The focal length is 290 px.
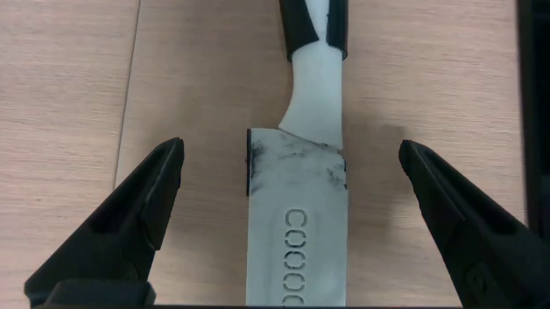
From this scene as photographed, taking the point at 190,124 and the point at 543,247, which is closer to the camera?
the point at 543,247

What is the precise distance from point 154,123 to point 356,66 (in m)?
0.098

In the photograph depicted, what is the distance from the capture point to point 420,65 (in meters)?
0.134

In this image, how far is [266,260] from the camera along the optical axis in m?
0.111

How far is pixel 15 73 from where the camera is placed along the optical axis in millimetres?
134

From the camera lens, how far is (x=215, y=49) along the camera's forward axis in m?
0.136

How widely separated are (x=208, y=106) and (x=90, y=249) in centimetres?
8.0

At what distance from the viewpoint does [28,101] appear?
0.132 meters

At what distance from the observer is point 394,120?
0.425 feet

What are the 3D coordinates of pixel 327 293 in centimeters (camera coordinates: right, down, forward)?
(2.1, 5.4, 11.1)

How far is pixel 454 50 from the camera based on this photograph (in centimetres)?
13.5

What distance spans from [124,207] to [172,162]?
0.027 metres

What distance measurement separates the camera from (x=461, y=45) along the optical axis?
0.135m

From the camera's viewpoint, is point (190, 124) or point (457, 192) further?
point (190, 124)

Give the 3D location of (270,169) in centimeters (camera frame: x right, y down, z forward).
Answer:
(-0.2, 0.6, 11.5)

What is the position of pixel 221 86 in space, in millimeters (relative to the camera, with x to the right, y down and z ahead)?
(-25, -32, 133)

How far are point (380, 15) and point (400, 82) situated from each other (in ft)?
0.116

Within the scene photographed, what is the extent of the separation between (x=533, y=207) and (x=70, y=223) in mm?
204

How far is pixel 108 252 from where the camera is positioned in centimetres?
6.7

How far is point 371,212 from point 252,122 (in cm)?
6.6

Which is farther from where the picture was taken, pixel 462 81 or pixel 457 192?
pixel 462 81
